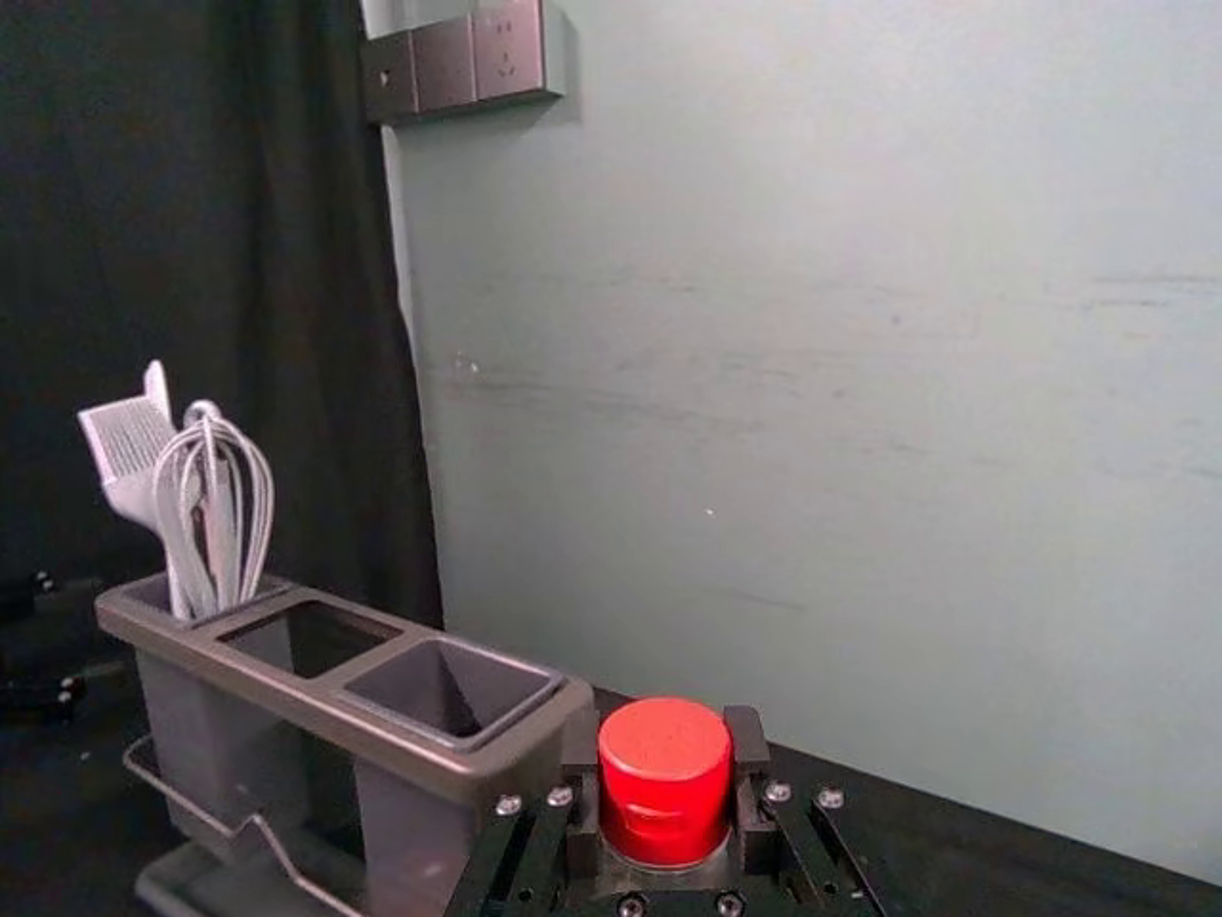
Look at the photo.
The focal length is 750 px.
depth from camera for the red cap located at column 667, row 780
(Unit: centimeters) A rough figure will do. around 14 cm
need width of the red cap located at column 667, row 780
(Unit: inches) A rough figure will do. around 1 in
